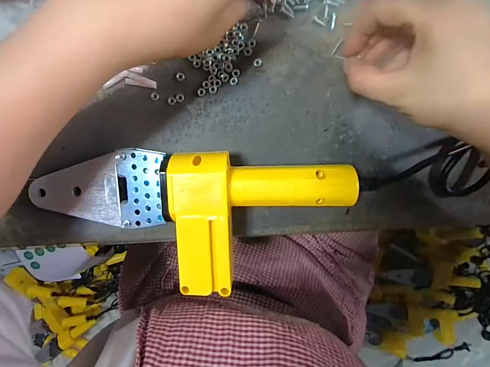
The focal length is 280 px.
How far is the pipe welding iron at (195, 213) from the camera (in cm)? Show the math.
Edge pixels: (28, 194), (356, 203)
Real span across the view: about 28.8 cm
Apparent span = sqrt((356 - 28)^2 + (203 - 194)^2) = 328 px
Distance from the camera = focal length * real span / apparent span = 280 * 28.8 / 328 = 24.6 cm
